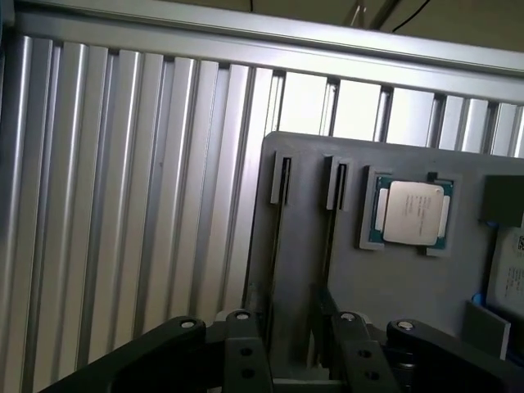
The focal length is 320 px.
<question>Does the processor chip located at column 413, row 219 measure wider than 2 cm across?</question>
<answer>yes</answer>
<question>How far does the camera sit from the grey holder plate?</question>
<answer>Approximately 23.4 cm.</answer>
